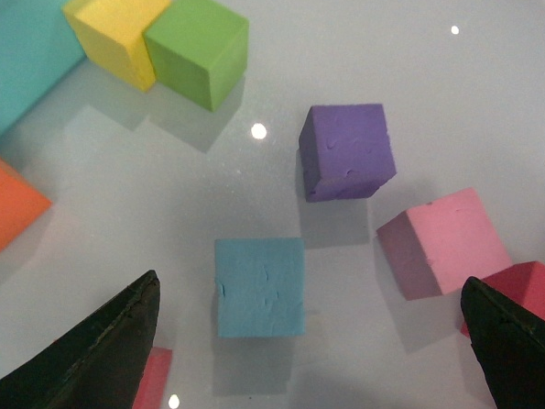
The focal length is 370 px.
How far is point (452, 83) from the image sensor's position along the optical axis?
0.345m

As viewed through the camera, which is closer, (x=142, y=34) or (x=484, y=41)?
(x=142, y=34)

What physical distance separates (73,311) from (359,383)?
208 millimetres

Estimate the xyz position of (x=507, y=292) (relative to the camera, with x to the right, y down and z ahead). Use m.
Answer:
(0.167, 0.062, 0.252)

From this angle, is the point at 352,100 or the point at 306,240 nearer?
the point at 306,240

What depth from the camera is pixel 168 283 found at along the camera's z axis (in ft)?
0.881

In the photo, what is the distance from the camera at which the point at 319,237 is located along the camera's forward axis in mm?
290

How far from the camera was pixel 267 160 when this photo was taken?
0.304m

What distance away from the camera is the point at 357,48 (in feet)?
1.129

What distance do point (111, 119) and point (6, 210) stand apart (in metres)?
0.103

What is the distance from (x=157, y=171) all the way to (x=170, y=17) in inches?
4.44

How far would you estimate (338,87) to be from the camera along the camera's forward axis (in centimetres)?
32.9

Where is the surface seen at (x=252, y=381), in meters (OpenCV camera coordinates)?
(-0.014, 0.124, 0.255)

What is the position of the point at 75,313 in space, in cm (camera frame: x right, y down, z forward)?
(-13.7, 7.5, 25.4)

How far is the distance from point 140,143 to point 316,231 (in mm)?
159

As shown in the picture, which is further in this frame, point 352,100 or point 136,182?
point 352,100

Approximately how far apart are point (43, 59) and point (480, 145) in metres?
0.366

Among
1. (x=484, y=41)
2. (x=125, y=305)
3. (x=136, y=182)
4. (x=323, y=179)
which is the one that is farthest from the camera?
(x=484, y=41)

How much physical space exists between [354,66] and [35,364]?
335 millimetres

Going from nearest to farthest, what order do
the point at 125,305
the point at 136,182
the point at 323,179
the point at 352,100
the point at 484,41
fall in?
the point at 125,305, the point at 323,179, the point at 136,182, the point at 352,100, the point at 484,41

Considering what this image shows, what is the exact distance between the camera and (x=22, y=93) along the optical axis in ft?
0.893

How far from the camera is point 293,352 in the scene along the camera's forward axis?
263mm

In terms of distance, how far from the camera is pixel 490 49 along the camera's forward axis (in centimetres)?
36.5
